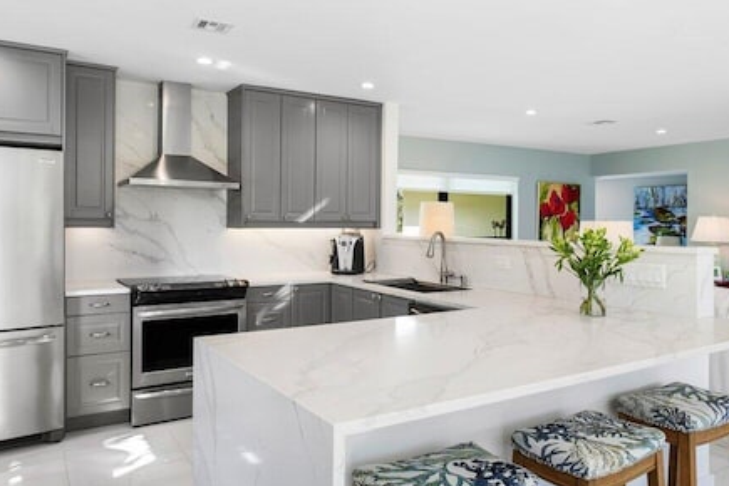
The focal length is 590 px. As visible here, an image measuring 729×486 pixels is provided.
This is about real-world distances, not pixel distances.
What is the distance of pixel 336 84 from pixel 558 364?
3248 mm

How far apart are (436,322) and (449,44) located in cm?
186

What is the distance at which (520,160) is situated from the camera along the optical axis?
8134 millimetres

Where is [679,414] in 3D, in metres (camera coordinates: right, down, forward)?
(1.13, 0.62, 2.12)

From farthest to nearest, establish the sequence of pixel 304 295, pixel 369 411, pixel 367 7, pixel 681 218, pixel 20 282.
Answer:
pixel 681 218, pixel 304 295, pixel 20 282, pixel 367 7, pixel 369 411

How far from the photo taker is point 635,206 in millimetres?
8992

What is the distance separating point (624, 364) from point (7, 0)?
3.15 metres

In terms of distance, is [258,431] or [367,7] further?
[367,7]

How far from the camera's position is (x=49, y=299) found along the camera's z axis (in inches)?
141

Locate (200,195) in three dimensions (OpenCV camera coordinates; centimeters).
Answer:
(-133, -39, 478)

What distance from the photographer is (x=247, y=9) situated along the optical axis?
2965mm

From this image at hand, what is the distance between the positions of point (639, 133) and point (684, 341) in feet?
17.6

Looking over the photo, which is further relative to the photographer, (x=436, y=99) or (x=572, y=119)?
(x=572, y=119)

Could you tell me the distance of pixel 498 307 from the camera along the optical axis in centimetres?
306

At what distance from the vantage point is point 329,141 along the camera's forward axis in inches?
195

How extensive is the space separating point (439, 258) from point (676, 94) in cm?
246

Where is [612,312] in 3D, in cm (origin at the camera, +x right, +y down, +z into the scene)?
(120, 33, 284)

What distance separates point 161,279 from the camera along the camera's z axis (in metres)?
4.41

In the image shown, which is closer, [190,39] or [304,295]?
[190,39]

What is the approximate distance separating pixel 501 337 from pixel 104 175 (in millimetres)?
3067

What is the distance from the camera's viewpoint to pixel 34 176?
3.50m

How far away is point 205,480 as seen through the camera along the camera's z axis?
213 cm

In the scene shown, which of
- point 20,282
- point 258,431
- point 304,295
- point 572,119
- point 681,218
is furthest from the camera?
point 681,218
